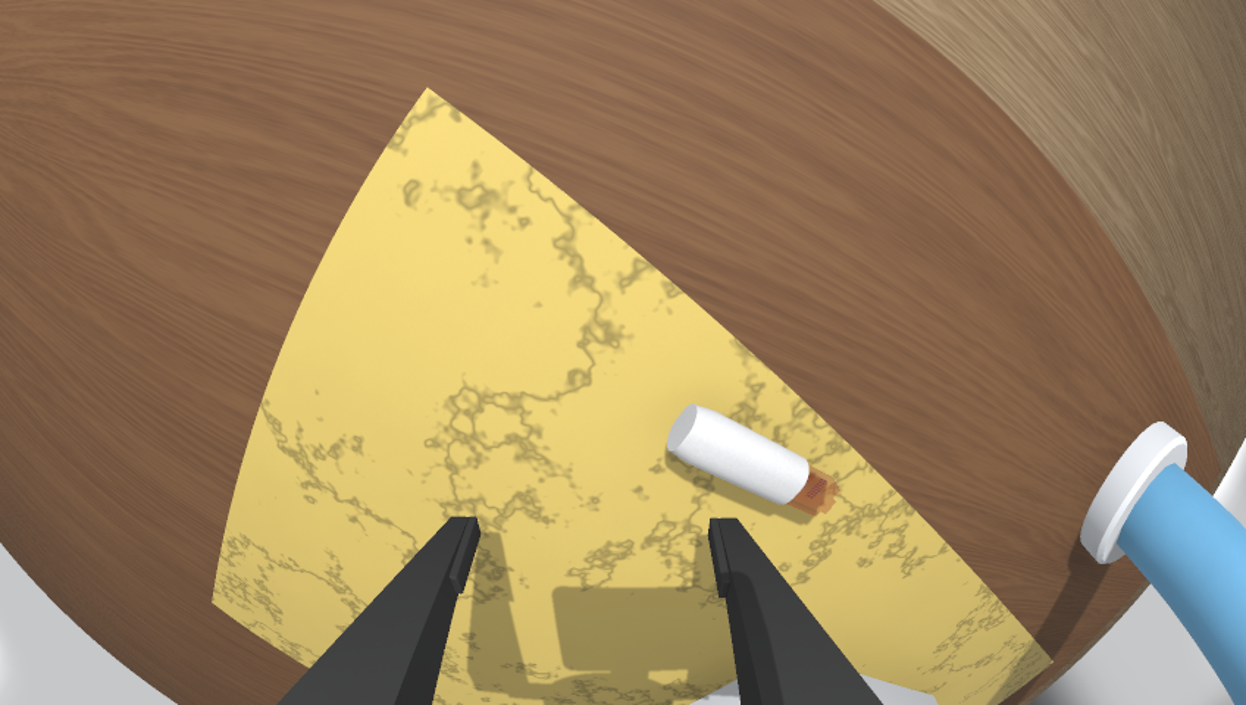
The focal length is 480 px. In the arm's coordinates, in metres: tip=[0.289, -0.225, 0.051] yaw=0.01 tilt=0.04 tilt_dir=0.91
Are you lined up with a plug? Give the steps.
Plug: at (750, 460)
Going straight down, the gripper lands at: (593, 487)
Error right in the image ≈ 0.042 m
Error up in the image ≈ 0.017 m
Image right, in the arm's axes = (cos(yaw), sin(yaw)) = (cos(0.01), sin(0.01)) = (1.000, 0.010)
Image up, in the arm's axes = (-sin(yaw), cos(yaw)) = (-0.010, 1.000)
Move = error right × image right + error up × image up = 0.042 × (1.000, 0.010) + 0.017 × (-0.010, 1.000) = (0.042, 0.017) m
Goal = tip + move = (0.289, -0.225) + (0.042, 0.017) = (0.331, -0.208) m
Length of the move = √(0.042² + 0.017²) = 0.045 m
Lined up (within 0.02 m)? 0.045 ≥ 0.02, so no
